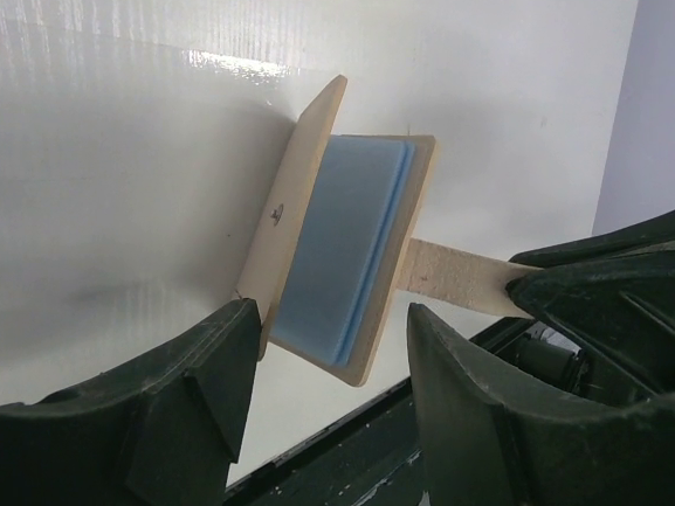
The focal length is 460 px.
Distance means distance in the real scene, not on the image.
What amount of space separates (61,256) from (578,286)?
0.18m

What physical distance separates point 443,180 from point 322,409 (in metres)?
0.18

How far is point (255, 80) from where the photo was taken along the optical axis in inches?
7.99

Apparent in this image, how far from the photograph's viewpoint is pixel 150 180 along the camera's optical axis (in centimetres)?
17.8

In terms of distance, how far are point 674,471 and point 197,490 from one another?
0.09 m

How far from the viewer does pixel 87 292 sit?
169 mm

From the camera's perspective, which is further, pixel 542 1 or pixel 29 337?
pixel 542 1

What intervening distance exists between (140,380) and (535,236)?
503mm

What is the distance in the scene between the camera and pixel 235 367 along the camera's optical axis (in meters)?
0.12

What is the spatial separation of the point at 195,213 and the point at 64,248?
52mm

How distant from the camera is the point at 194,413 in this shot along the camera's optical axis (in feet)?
0.29

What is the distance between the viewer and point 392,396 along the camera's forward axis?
1.176 feet

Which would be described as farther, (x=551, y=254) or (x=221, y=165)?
(x=221, y=165)

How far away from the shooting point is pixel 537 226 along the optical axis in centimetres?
50.9

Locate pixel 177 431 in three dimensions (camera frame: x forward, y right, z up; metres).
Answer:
(0.080, -0.028, -0.032)

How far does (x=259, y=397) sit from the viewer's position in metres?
0.25

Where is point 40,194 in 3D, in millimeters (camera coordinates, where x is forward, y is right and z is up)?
(151, -99, 19)

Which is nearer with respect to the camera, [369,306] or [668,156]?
[369,306]

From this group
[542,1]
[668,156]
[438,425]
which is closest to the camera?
[438,425]

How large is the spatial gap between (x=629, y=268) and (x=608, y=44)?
53.7cm

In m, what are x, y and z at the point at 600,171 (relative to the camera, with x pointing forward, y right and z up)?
(0.656, 0.387, 0.120)

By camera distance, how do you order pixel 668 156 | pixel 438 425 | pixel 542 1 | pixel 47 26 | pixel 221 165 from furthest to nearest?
1. pixel 668 156
2. pixel 542 1
3. pixel 221 165
4. pixel 47 26
5. pixel 438 425

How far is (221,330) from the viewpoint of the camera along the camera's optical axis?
112 millimetres
